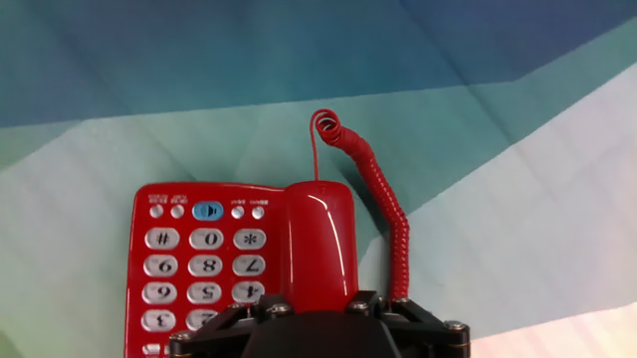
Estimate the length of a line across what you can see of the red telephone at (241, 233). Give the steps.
True size ≈ 19.6 cm
Edges: (130, 261), (395, 196)
Size in pixels = sqrt((395 - 130)^2 + (261 - 196)^2) = 273 px
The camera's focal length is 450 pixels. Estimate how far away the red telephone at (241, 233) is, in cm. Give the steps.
Distance from the camera = focal length * true size / size in pixels = 450 * 19.6 / 273 = 32.3 cm
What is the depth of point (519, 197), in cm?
37.1
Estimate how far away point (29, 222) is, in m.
0.336
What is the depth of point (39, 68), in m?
0.328
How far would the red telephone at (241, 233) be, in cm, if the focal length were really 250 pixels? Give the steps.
Distance from the camera = focal length * true size / size in pixels = 250 * 19.6 / 273 = 17.9 cm
